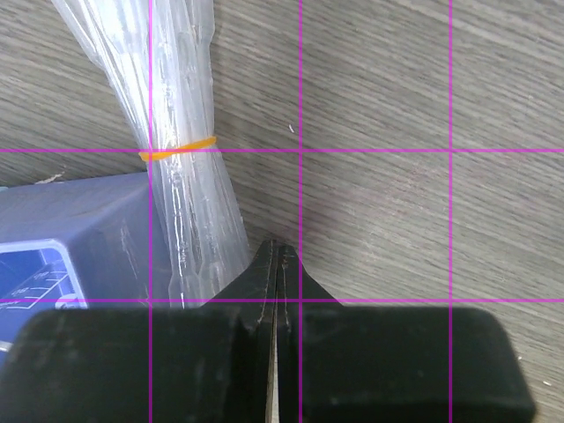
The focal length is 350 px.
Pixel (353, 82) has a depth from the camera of 13 centimetres.
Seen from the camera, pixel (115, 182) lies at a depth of 13 centimetres.
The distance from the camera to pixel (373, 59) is 12 centimetres.
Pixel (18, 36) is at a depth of 13 centimetres.
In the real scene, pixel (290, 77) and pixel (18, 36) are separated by 10 centimetres, point to point.
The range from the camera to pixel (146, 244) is 12 centimetres.
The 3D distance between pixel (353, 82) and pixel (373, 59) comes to 1 centimetre.
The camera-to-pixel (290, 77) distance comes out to 13 centimetres.
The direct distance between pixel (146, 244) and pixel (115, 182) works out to 3 centimetres.
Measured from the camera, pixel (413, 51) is 12 centimetres away.
